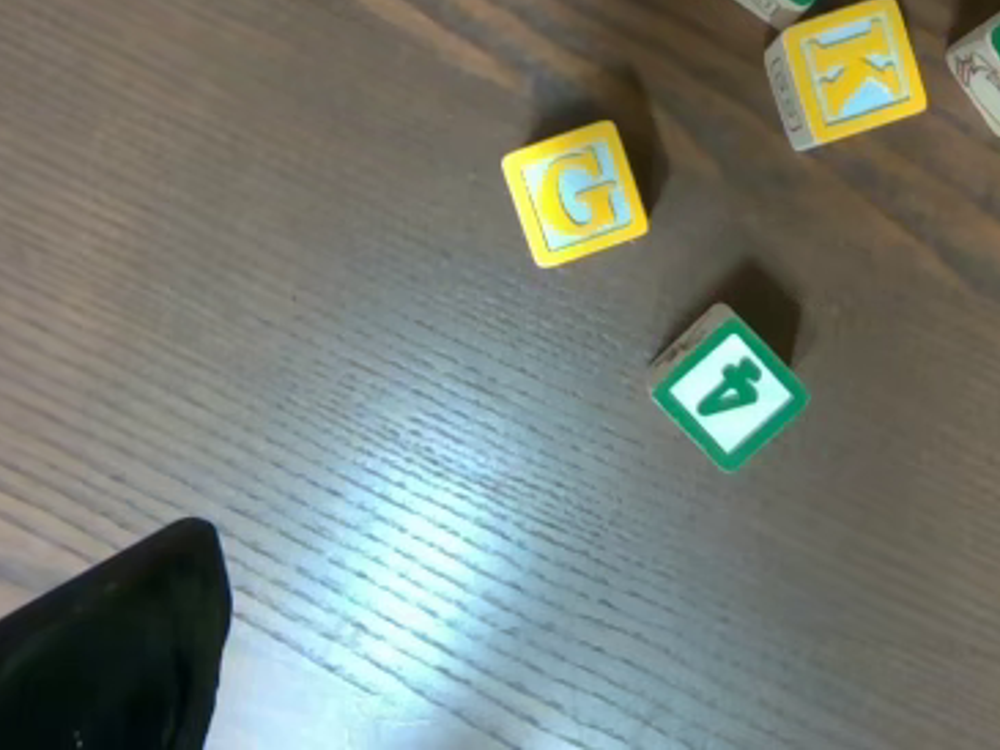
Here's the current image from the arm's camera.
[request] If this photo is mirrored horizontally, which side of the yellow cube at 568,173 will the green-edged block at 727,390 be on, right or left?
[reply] left
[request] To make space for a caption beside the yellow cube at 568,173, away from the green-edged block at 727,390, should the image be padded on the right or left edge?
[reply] left
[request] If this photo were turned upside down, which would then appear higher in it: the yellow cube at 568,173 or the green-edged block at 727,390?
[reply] the green-edged block
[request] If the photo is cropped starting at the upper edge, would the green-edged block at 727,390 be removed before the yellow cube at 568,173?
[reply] no
